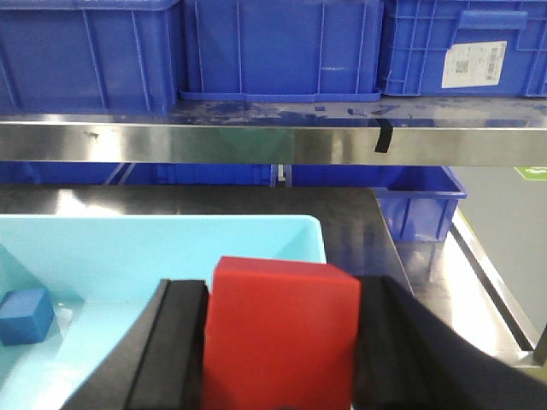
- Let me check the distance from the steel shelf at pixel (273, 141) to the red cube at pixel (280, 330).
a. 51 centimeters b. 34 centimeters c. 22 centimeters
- a.
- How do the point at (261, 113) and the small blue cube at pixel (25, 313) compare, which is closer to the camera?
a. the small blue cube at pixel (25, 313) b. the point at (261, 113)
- a.
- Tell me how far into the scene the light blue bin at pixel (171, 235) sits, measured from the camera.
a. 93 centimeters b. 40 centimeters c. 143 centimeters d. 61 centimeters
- b.
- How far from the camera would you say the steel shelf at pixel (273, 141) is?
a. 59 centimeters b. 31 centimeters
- a.
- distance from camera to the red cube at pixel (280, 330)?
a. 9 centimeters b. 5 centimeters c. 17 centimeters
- a.
